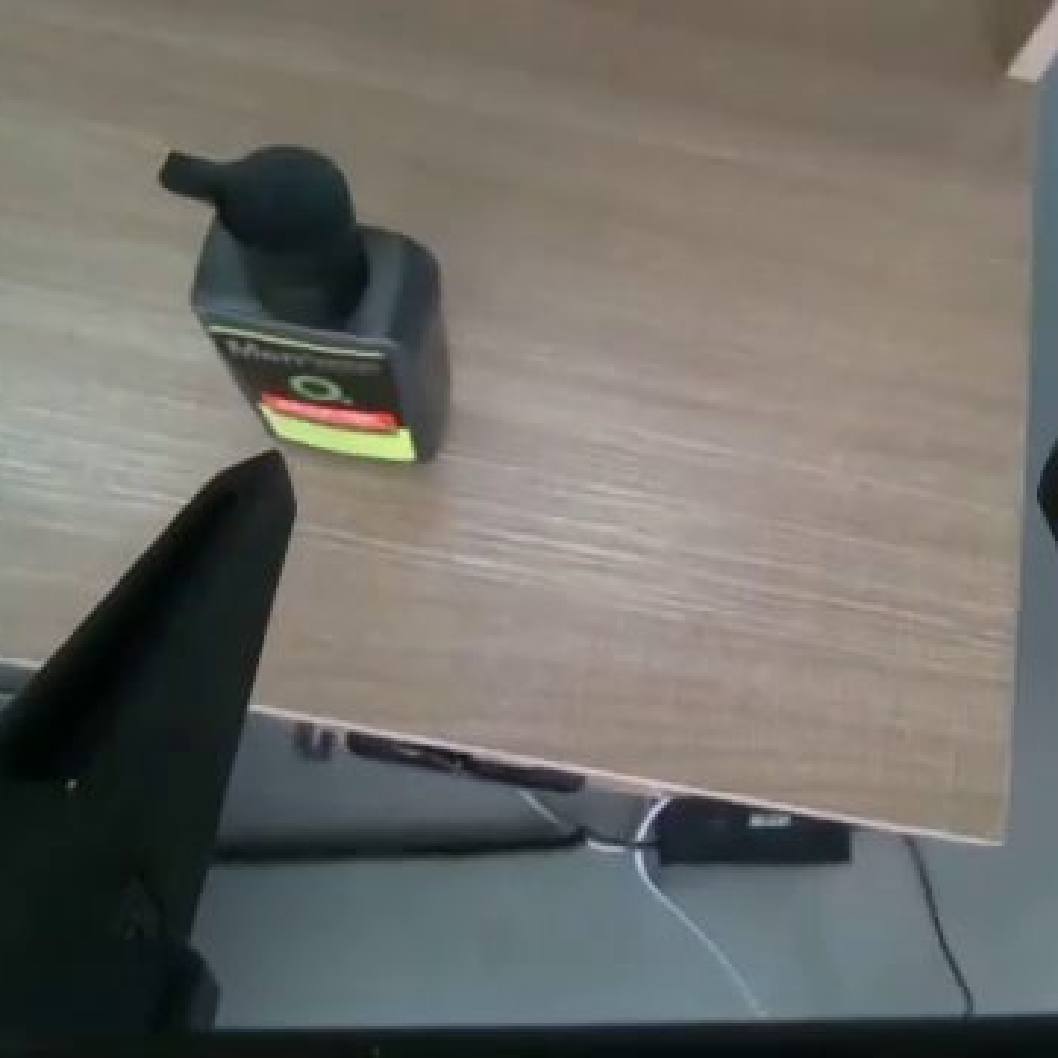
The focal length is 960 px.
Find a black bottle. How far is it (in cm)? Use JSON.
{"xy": [312, 283], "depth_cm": 24.7}
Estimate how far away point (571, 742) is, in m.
0.338
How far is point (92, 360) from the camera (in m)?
0.358
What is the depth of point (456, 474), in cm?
35.9
